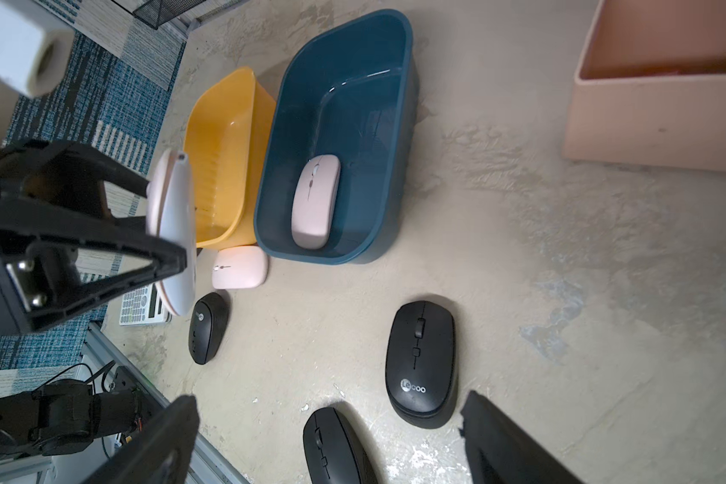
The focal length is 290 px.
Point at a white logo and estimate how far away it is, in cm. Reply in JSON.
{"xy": [408, 387], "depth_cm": 24.0}
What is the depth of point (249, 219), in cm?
37.1
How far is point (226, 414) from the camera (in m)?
0.391
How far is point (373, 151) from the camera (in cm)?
34.0
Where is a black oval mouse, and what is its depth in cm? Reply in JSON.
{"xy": [209, 317], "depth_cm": 40.8}
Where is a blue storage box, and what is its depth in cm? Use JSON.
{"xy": [349, 93], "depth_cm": 38.0}
